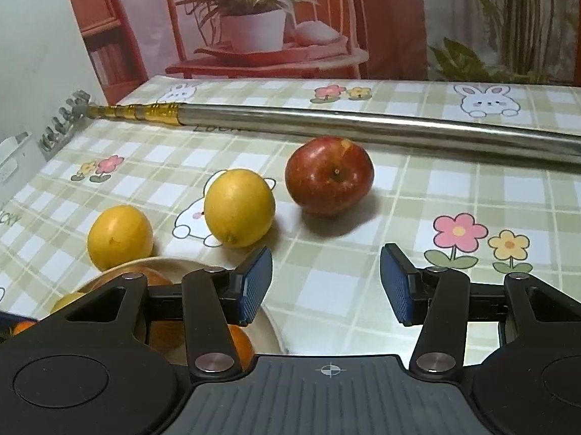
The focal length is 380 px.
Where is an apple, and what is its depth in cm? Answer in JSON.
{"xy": [331, 172], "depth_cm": 27.5}
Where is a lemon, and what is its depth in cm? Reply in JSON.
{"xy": [238, 204], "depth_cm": 26.0}
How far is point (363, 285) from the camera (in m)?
0.245
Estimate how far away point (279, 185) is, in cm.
34.3
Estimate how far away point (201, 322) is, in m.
0.072
